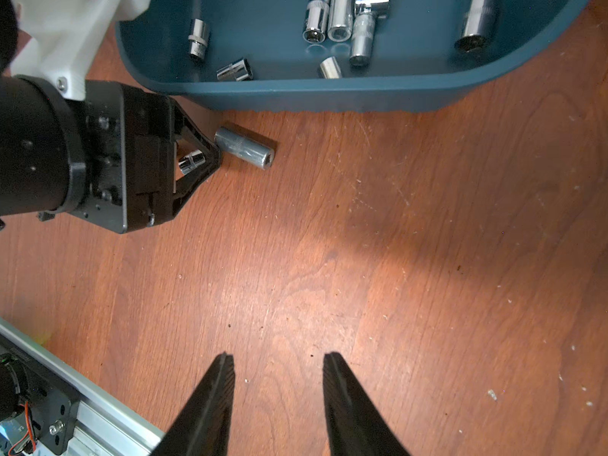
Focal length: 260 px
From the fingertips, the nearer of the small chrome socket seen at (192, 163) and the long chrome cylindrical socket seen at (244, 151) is the long chrome cylindrical socket.
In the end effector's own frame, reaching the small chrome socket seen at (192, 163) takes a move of 79 mm left, 36 mm up and 151 mm forward.
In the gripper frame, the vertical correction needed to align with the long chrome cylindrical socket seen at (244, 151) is 48 mm up.
